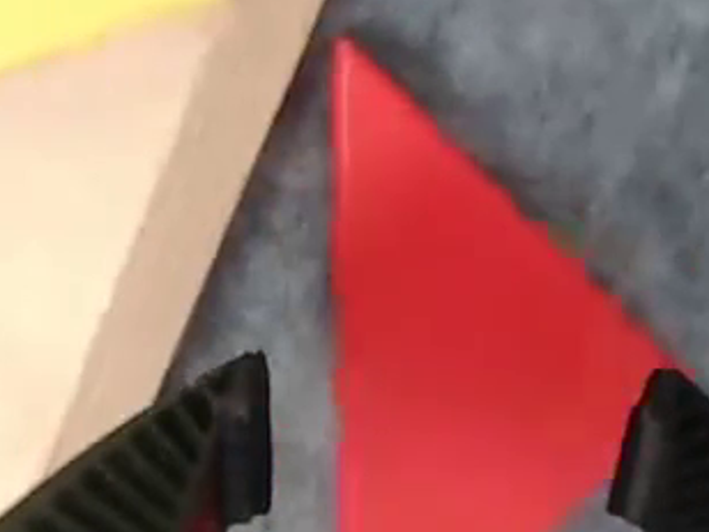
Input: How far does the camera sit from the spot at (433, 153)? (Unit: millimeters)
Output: Roughly 127 millimeters from the viewpoint.
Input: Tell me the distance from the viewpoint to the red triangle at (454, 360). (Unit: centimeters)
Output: Maybe 13.6 centimeters.
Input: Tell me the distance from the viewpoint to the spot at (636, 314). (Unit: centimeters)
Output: It's roughly 14.3 centimeters from the lens.
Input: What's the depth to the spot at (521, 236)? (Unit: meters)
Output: It's roughly 0.131 meters from the lens.
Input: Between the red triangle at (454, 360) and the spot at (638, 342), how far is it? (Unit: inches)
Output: Estimated: 0.9 inches.
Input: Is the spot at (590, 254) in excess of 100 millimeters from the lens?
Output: Yes
